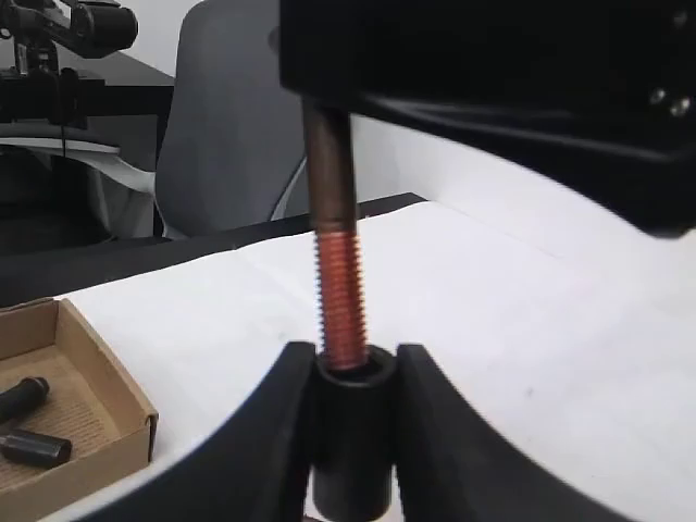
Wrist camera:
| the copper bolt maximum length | 1.9 inches |
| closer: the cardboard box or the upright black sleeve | the upright black sleeve |
